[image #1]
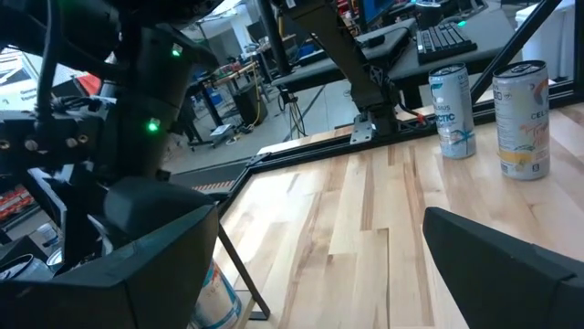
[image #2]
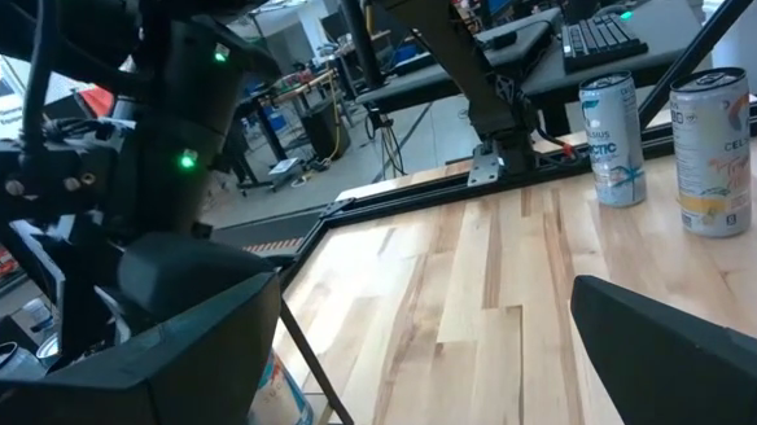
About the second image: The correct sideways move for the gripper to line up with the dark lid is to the right.
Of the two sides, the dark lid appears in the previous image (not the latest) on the right.
